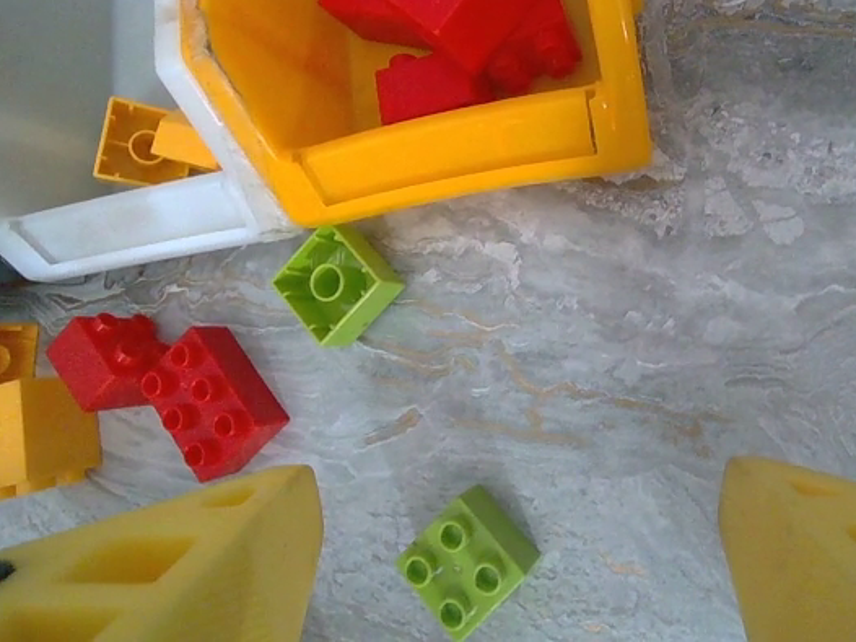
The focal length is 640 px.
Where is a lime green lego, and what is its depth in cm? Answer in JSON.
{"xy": [467, 561], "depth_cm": 19.5}
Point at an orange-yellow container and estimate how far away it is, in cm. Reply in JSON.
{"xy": [251, 7], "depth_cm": 19.2}
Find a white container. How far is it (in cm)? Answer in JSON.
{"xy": [104, 227], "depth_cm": 22.6}
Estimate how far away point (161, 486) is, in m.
0.253
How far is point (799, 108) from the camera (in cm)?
20.2
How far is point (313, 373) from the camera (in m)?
0.240
